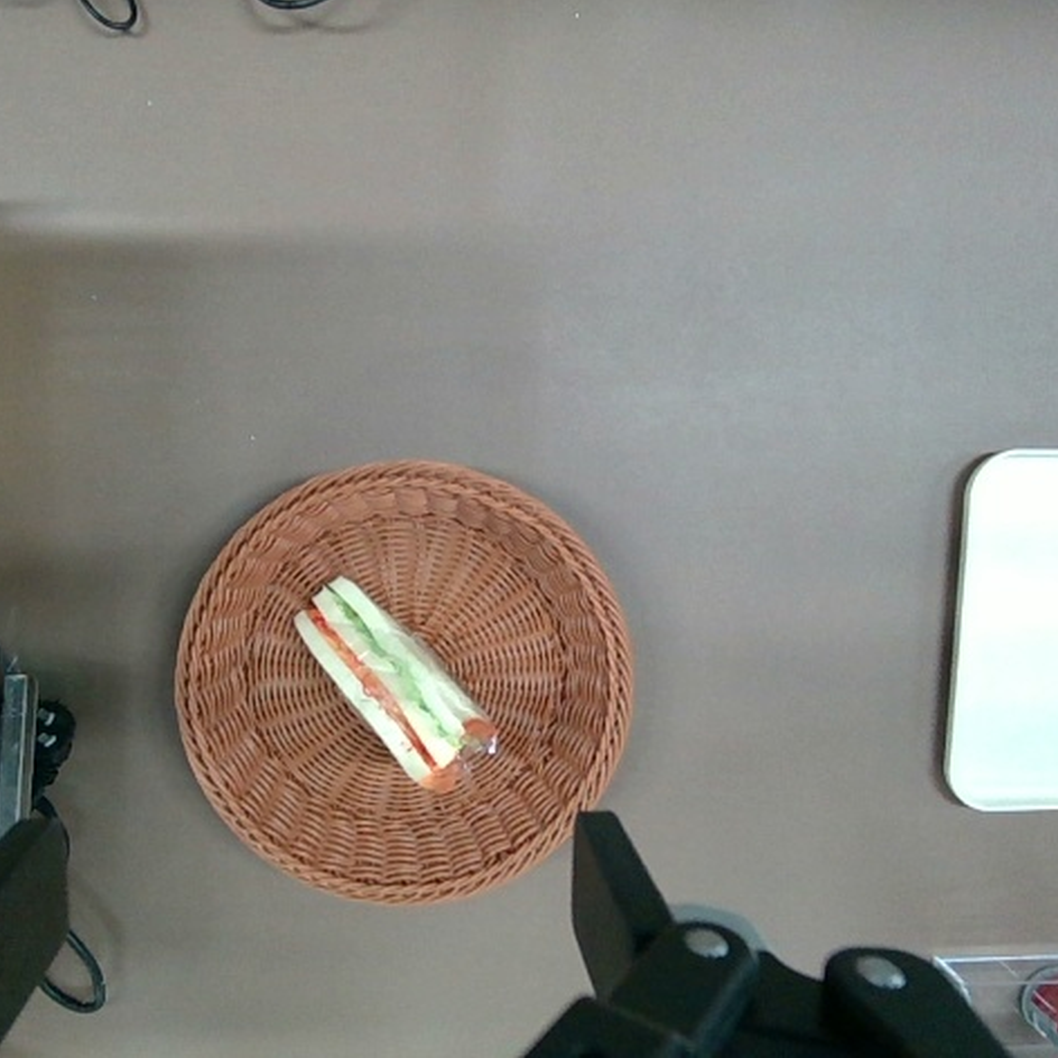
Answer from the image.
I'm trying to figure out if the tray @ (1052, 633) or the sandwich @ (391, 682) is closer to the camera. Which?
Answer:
The sandwich
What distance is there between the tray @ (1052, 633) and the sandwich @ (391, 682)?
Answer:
19.2 inches
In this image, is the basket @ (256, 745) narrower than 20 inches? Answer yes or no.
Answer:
Yes
